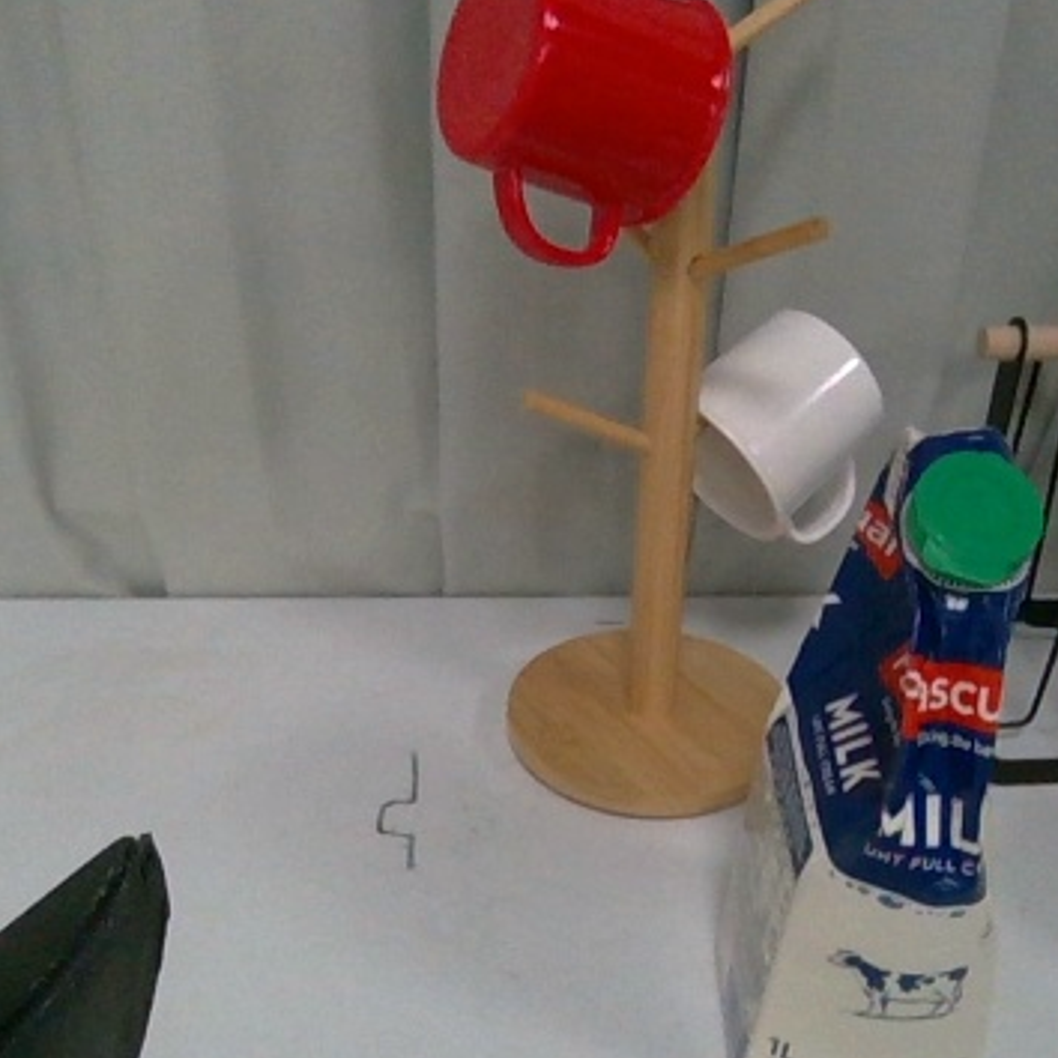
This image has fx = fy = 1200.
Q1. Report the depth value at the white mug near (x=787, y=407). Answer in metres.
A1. 0.451

